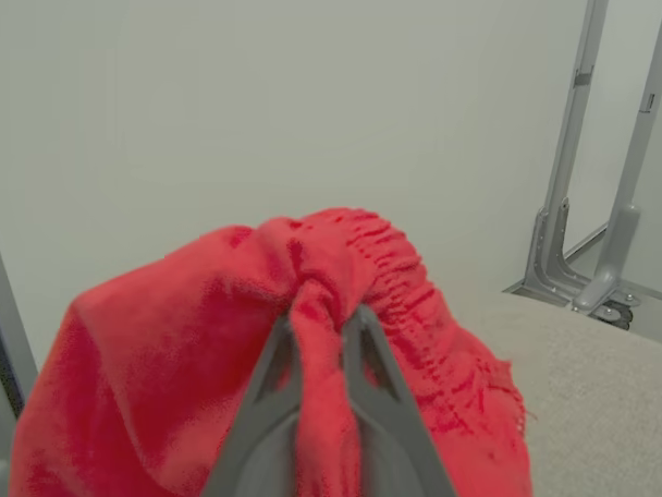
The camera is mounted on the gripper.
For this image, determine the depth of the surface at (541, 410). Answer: 384 mm
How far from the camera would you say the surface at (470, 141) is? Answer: 843 mm
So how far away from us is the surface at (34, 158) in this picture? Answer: 434 mm
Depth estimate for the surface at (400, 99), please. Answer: 700 mm
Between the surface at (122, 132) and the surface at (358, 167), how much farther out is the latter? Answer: 212 mm
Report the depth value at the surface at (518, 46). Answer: 822 mm
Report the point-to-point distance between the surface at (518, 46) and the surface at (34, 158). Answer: 691 mm
